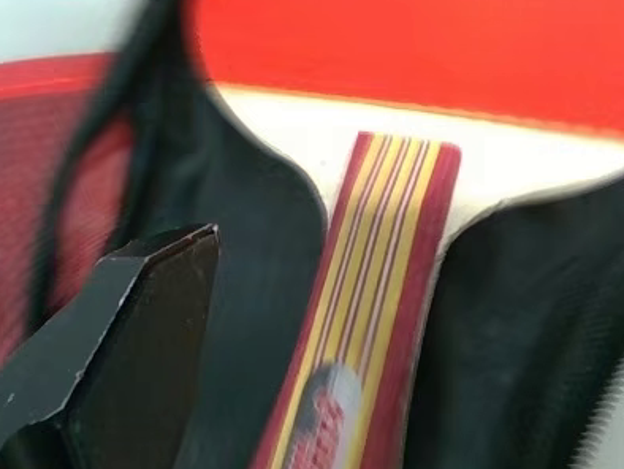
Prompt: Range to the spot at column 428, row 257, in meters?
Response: Approximately 0.153 meters.

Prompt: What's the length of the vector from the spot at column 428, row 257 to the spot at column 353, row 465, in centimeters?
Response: That's roughly 5.1 centimeters.

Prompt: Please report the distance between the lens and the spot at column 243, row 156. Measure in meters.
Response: 0.181 meters.

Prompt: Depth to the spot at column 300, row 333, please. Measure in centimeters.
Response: I'd estimate 15.7 centimeters.

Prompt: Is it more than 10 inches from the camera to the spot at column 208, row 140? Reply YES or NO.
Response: NO

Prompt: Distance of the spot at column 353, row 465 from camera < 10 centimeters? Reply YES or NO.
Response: NO

